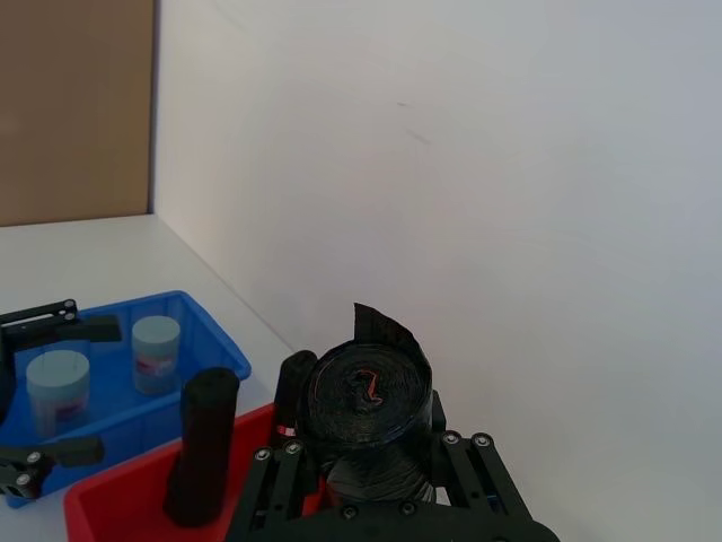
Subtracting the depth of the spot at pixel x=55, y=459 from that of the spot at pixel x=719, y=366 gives 3.4 in.
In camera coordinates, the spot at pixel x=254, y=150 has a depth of 24.3 in.
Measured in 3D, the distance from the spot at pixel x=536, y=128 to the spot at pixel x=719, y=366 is 8.4 in.
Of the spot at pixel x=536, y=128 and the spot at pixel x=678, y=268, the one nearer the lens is the spot at pixel x=678, y=268.
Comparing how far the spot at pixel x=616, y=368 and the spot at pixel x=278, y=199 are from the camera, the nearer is the spot at pixel x=616, y=368.
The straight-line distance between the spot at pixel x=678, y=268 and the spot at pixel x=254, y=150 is 20.0 in.
